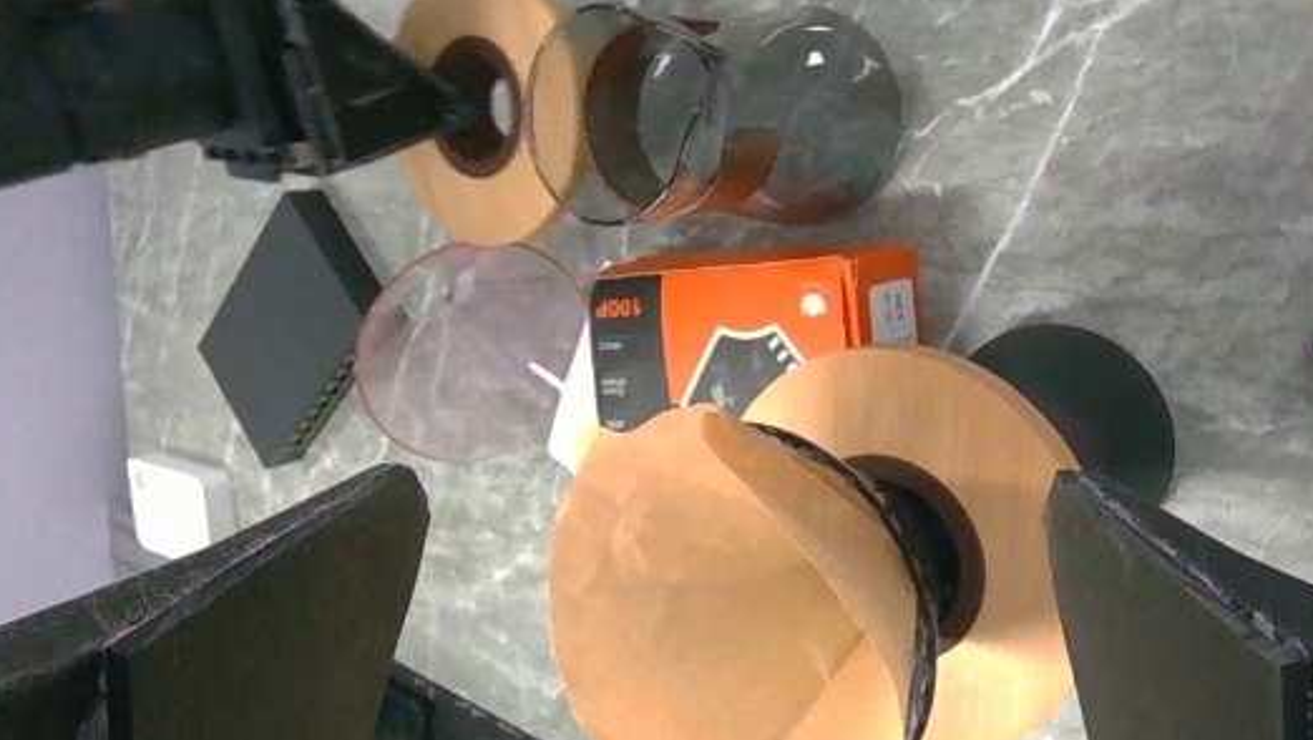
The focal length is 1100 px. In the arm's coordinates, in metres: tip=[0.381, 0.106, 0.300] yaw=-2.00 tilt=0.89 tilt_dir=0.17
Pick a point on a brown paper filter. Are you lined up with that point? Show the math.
Brown paper filter: pixel (486, 169)
Where the gripper would land if it went straight down: (1232, 288)
Gap right in the picture ≈ -0.290 m
Gap up in the picture ≈ 0.039 m
Picture right, in the arm's axes = (cos(yaw), sin(yaw)) = (cos(-2.00), sin(-2.00)) = (-0.416, -0.909)
Picture up, in the arm's axes = (-sin(yaw), cos(yaw)) = (0.909, -0.416)
Move = gap right × picture right + gap up × picture up = -0.290 × (-0.416, -0.909) + 0.039 × (0.909, -0.416) = (0.156, 0.247) m
Goal = tip + move = (0.381, 0.106) + (0.156, 0.247) = (0.537, 0.353) m
Length of the move = √(0.156² + 0.247²) = 0.292 m
Lined up (within 0.02 m)? 0.292 ≥ 0.02, so no
